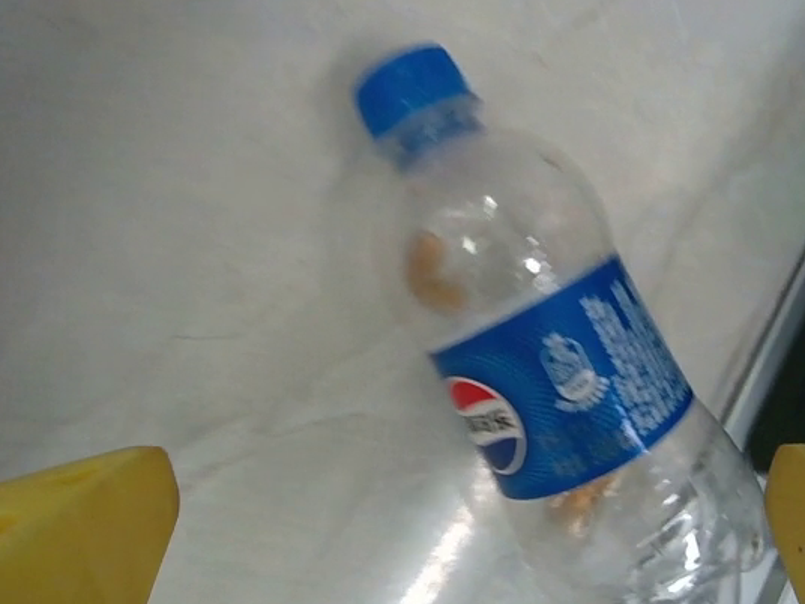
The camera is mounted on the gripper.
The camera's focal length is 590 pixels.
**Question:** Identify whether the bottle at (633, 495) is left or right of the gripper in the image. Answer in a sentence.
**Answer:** To reach the bottle at (633, 495), the hand has to go right.

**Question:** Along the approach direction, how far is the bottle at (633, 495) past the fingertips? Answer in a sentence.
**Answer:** To be level with the bottle at (633, 495), the gripper must still advance 2.9 centimetres.

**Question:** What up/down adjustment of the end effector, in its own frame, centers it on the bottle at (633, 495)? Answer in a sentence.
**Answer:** From the hand camera's perspective, the bottle at (633, 495) is offset from the gripper centerline by 3.6 centimetres down.

